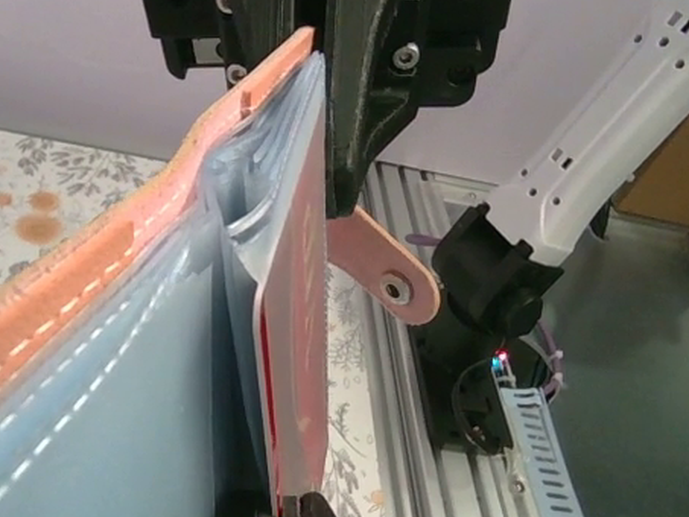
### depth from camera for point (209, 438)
~8.3 centimeters

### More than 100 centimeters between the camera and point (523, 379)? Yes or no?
No

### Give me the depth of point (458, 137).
~83.5 centimeters

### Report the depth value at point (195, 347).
~7.9 centimeters

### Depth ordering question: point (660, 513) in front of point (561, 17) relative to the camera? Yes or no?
Yes

